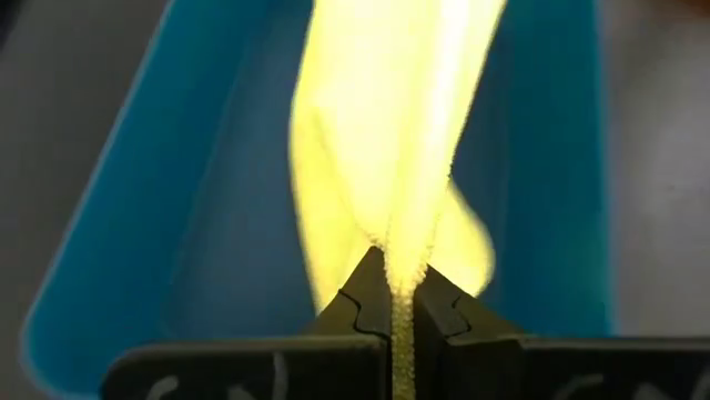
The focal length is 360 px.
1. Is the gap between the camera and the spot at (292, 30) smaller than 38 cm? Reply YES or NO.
YES.
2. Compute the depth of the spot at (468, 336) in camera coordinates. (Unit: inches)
2.3 in.
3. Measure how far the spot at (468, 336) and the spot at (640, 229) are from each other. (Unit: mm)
219 mm.
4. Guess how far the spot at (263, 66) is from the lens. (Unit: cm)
21.1 cm.
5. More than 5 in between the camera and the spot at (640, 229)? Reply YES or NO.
YES.
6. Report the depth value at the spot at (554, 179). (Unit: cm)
17.4 cm.
